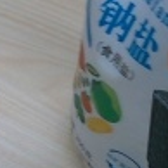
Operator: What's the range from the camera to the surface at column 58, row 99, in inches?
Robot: The camera is 9.6 in from the surface at column 58, row 99.
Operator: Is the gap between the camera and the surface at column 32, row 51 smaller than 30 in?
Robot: yes
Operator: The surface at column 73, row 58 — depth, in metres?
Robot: Its depth is about 0.273 m.
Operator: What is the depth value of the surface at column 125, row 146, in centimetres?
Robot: It's about 16.0 cm away.
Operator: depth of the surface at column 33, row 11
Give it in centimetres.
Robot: It's roughly 30.3 cm from the lens.
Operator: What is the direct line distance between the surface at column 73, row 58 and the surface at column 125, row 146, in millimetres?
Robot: approx 125 mm
